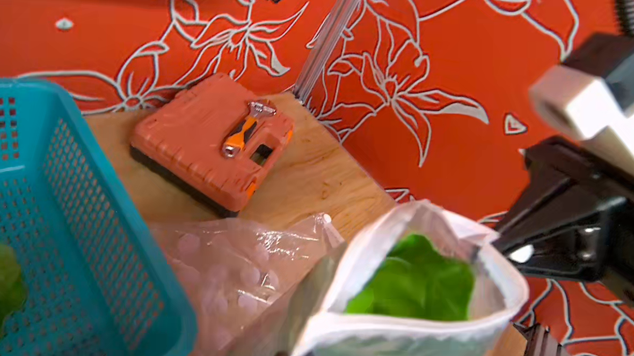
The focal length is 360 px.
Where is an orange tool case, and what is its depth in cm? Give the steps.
Position in the image: (206, 126)
Edge pixels: (164, 106), (268, 173)
Size in pixels = √((268 - 164)² + (173 - 106)²) = 124 px
Physical size ≈ 19.2 cm
Depth = focal length · physical size / size in pixels = 360 · 19.2 / 124 = 55.7 cm
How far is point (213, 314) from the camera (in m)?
0.438
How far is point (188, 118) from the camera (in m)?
0.580
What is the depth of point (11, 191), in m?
0.426
